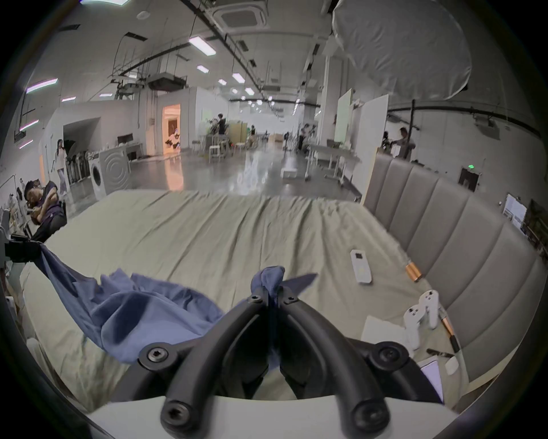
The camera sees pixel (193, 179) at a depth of 2.9 m.
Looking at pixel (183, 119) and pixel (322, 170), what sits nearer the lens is pixel (322, 170).
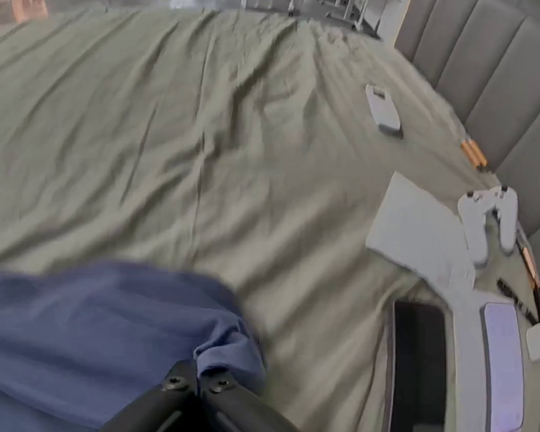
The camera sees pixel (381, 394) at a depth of 0.2 m.
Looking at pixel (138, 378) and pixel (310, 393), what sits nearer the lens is pixel (138, 378).
